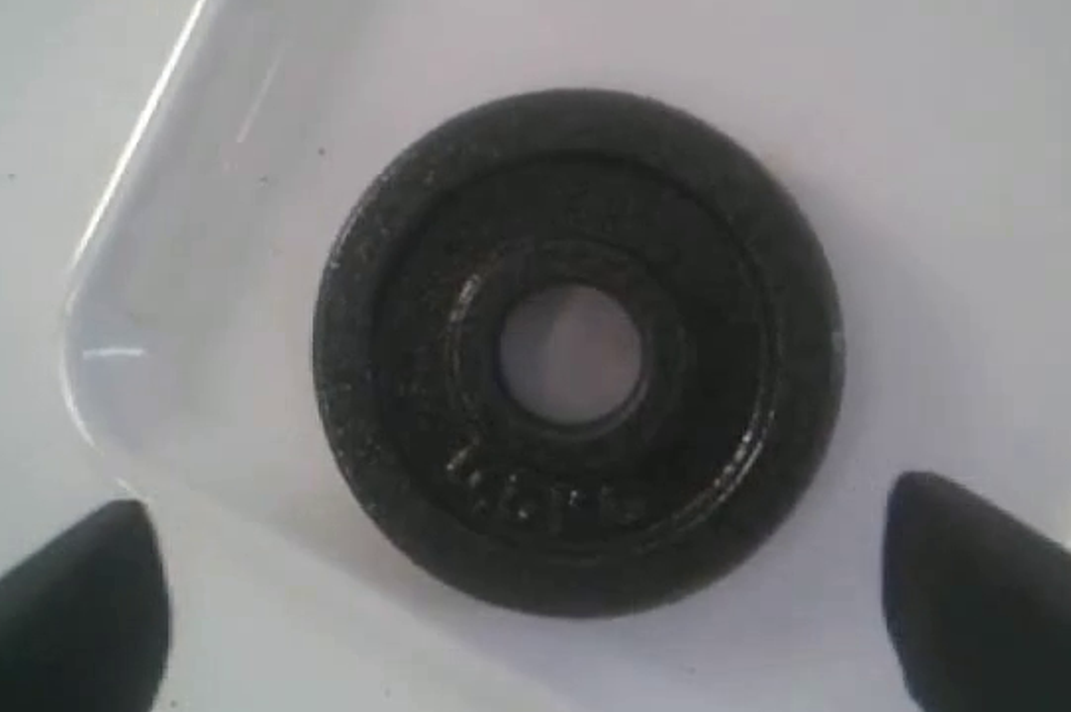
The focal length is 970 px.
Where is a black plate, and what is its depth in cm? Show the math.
Pixel: (581, 345)
Edges: (313, 353), (842, 353)
Apparent span = 842 − 313 = 529 px
Physical span ≈ 9.1 cm
Distance from the camera = focal length × physical span / apparent span = 970 × 9.1 / 529 = 16.7 cm
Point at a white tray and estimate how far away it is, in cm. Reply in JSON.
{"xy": [153, 180], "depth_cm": 18.5}
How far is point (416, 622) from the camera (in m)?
0.179
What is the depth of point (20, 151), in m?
0.188
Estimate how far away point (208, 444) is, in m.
0.183
